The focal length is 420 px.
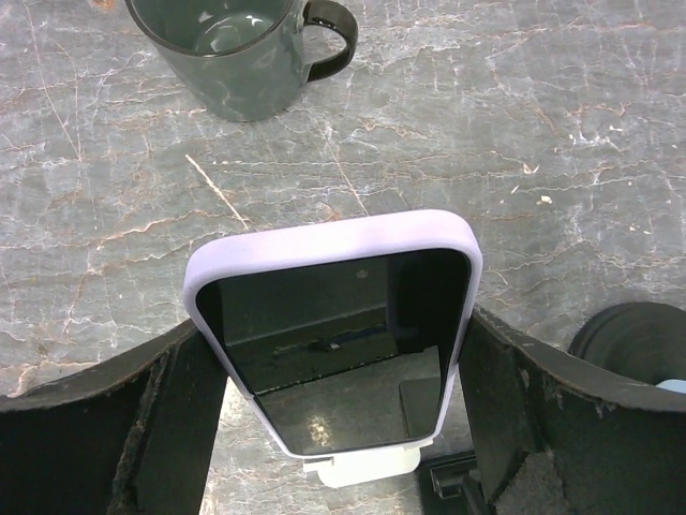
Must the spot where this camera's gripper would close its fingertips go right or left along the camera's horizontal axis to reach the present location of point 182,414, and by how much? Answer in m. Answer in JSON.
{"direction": "left", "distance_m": 0.040}

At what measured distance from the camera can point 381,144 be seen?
0.977ft

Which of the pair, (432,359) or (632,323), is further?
(632,323)

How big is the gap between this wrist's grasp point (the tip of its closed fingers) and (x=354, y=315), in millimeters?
31

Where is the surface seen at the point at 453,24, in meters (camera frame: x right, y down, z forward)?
(0.078, -0.175, 0.310)

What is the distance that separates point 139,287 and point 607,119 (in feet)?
1.154

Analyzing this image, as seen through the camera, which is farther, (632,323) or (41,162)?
(41,162)

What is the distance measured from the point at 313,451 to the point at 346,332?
9.6 centimetres

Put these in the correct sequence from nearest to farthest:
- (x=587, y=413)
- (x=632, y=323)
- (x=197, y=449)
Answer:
(x=587, y=413)
(x=197, y=449)
(x=632, y=323)

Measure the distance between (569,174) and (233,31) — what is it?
0.259 meters

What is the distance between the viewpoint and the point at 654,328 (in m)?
0.271

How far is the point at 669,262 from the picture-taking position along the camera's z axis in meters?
0.291

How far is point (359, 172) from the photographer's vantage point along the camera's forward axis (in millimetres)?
295

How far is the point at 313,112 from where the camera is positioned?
0.983 ft

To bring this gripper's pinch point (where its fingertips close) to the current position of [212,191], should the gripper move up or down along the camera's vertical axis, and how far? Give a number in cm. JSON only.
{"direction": "up", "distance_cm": 6.6}

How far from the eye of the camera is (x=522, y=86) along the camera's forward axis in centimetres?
30.5

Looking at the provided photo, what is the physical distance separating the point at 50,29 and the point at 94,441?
1.163ft

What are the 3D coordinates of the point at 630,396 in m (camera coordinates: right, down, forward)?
(0.045, 0.022, 0.066)

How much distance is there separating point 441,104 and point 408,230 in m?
0.232

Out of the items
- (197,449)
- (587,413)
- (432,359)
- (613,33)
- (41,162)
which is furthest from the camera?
(613,33)

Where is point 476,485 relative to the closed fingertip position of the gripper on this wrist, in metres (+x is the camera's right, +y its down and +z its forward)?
(0.075, 0.112, 0.091)

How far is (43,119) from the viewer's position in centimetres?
29.5

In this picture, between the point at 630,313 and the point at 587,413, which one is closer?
the point at 587,413

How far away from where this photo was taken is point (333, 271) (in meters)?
0.104

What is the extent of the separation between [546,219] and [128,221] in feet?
0.953

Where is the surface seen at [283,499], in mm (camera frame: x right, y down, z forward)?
(-42, 154, 267)

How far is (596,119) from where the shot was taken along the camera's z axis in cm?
30.3
